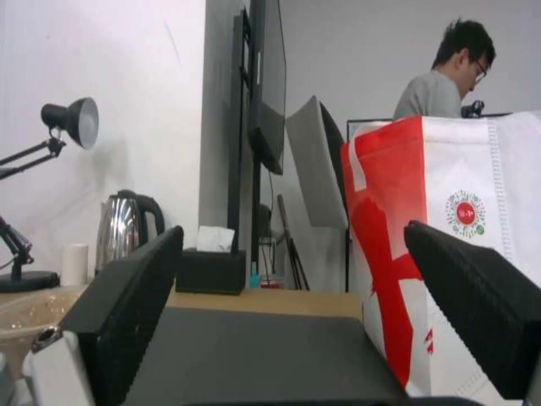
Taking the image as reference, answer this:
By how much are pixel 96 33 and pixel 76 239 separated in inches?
23.58

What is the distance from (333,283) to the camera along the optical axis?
3483 millimetres

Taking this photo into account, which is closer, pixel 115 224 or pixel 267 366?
pixel 267 366

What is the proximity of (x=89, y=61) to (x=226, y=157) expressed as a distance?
592 mm

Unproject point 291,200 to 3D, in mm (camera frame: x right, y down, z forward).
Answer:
(247, -47, 3616)

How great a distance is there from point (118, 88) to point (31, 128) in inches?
14.99

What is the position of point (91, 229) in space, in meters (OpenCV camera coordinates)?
(-0.688, 0.067, 1.028)

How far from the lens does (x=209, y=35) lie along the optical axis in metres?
1.039

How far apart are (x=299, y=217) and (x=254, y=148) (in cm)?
259.9

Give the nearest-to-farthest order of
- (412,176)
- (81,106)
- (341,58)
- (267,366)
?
(412,176) < (267,366) < (81,106) < (341,58)

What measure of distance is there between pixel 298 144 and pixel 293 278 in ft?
5.733

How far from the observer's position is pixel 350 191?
45.1 centimetres

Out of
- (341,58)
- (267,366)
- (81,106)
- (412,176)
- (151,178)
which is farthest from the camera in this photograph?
(341,58)

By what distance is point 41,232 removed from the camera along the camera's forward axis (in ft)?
3.447

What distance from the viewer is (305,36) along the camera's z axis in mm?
3527

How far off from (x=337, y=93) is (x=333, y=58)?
0.349m

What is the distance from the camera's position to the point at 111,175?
102.1cm

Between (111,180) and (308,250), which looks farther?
(308,250)

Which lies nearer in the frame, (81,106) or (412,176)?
(412,176)

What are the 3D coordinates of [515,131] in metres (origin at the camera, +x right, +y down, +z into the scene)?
(0.307, -0.071, 0.345)

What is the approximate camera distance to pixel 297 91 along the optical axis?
352.6 centimetres

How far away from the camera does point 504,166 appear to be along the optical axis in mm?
345

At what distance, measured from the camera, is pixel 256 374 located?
1.395 ft
